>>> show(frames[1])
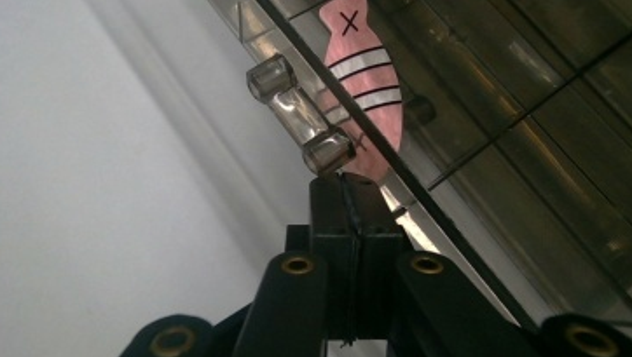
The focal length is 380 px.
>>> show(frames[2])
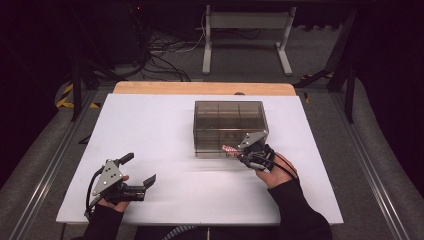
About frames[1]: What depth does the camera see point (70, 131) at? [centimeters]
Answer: 14.3 centimeters
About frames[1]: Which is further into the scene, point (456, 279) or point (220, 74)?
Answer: Point (220, 74)
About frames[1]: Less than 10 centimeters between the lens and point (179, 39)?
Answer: No
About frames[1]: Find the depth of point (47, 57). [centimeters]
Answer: 15.1 centimeters
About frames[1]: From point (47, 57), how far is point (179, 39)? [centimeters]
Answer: 5.2 centimeters
